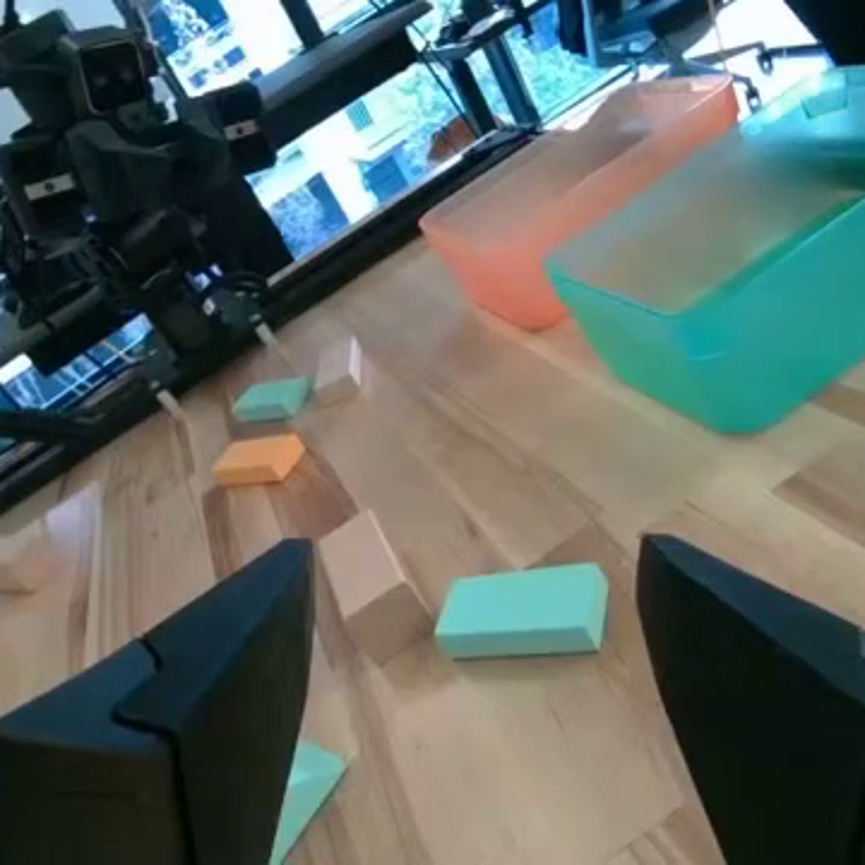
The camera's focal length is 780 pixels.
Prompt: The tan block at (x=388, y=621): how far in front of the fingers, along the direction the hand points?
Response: approx. 17.3 centimetres

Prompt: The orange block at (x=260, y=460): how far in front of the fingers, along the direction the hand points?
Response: approx. 36.9 centimetres

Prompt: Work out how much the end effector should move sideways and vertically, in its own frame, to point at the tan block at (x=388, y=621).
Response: 2.1 centimetres to the left; 12.6 centimetres down

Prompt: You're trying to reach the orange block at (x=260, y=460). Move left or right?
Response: left

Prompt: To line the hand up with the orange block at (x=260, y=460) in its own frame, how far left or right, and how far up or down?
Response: 10.9 centimetres to the left; 13.7 centimetres down

